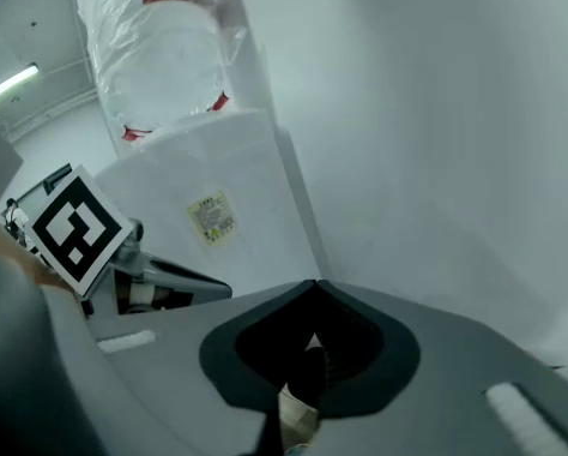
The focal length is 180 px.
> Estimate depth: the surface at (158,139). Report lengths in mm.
198 millimeters
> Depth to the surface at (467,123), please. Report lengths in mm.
112 millimeters
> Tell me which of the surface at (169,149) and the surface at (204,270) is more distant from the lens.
the surface at (204,270)
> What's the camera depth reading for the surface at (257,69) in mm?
259 millimeters
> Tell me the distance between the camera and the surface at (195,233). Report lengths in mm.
263 millimeters
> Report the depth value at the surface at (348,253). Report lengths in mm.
406 millimeters
